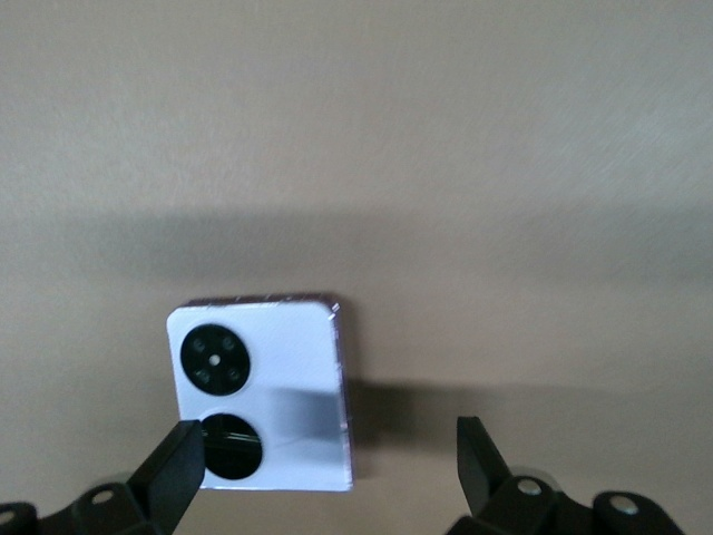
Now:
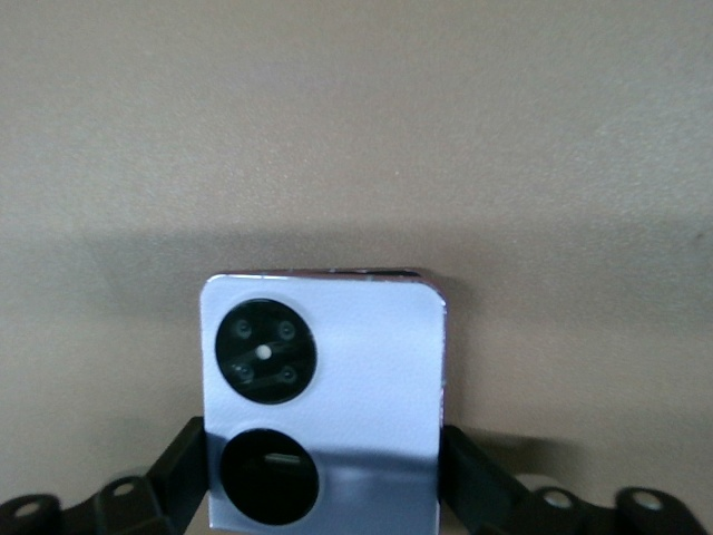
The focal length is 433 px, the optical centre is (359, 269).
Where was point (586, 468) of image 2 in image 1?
[449, 432]
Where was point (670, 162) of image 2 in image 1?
[501, 220]
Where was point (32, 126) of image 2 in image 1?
[34, 176]
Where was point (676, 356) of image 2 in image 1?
[507, 354]
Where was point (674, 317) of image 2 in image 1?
[506, 327]
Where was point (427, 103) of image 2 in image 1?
[334, 171]
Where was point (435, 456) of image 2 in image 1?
[336, 424]
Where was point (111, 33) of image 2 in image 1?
[96, 108]
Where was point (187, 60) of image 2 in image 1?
[156, 132]
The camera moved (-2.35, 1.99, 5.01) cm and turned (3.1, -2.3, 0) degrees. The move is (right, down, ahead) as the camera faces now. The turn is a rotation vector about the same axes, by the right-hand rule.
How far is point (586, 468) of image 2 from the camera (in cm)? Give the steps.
Match in image 1: (449, 432)
Lens distortion: small
Corrected for the turn = (449, 432) rotated by (-3.1, 2.3, 0) degrees = (470, 461)
Parallax in x = 470 - 586 = -116 px
Pixels from centre = 470 - 359 = 111 px
Depth = (focal length * move right - pixels from centre * move ahead) / parallax = (433 * (-2.35) - 111 * 5.01) / (-116) = (-1017.55 - 556.11) / (-116) = -1573.66 / (-116) = 13.6 cm
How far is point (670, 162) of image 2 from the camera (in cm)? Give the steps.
Match in image 1: (501, 220)
Lens distortion: small
Corrected for the turn = (501, 220) rotated by (-3.1, 2.3, 0) degrees = (520, 243)
Parallax in x = 520 - 670 = -150 px
Pixels from centre = 520 - 359 = 161 px
Depth = (focal length * move right - pixels from centre * move ahead) / parallax = (433 * (-2.35) - 161 * 5.01) / (-150) = (-1017.55 - 806.61) / (-150) = -1824.16 / (-150) = 12.2 cm
